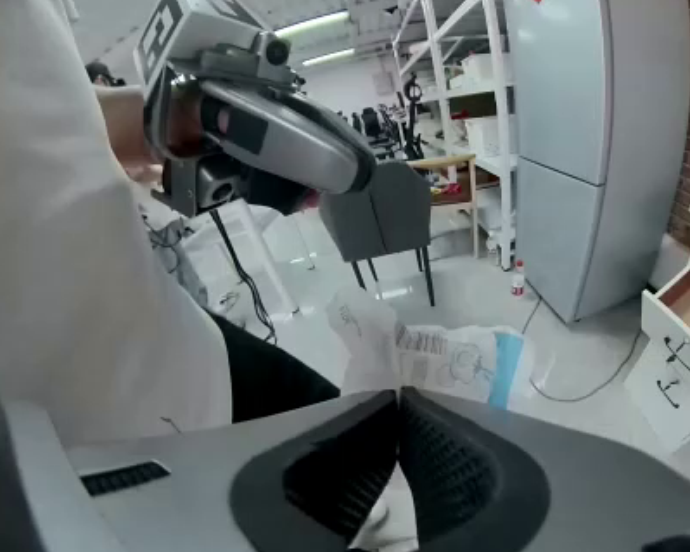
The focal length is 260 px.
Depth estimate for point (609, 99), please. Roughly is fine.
45 cm

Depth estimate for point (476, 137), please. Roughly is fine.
136 cm

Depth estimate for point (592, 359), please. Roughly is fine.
86 cm

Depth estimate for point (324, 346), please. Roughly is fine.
151 cm

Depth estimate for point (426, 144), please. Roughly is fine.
271 cm

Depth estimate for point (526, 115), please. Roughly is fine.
87 cm

